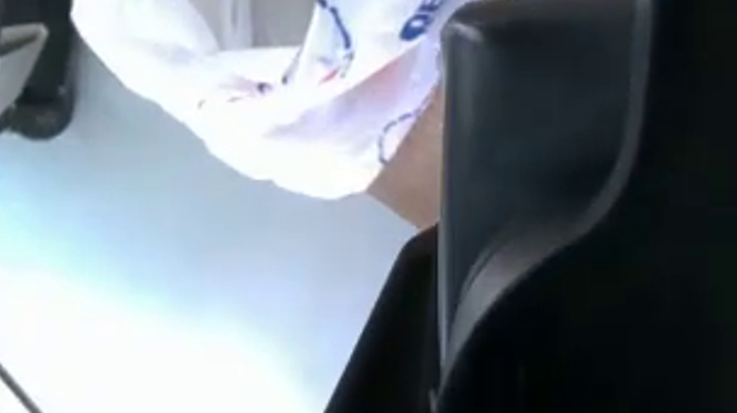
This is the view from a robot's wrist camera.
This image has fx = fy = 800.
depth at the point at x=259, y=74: 0.37 m
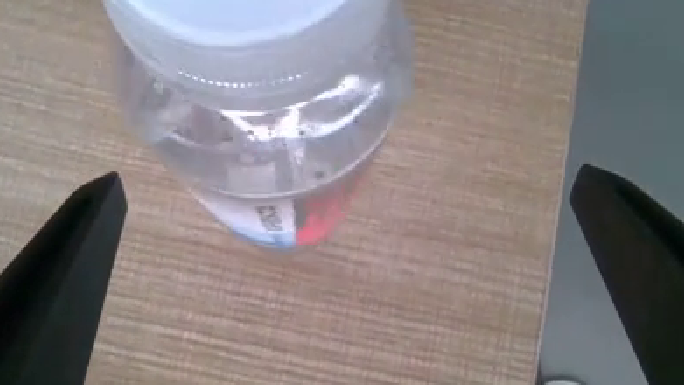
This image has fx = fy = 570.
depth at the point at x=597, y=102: 1.15 m
